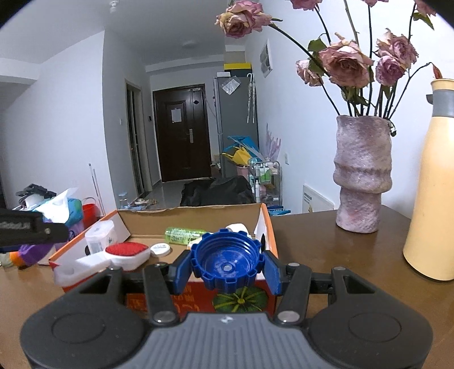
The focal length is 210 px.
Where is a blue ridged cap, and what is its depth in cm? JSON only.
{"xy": [227, 261], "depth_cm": 14.1}
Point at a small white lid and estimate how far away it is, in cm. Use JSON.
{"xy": [160, 250], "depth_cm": 37.0}
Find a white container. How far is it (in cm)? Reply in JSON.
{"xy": [99, 236], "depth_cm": 28.5}
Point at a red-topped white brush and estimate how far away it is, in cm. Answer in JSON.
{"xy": [126, 254], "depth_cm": 26.1}
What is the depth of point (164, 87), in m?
3.901
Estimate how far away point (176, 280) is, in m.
0.095
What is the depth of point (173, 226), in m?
0.426
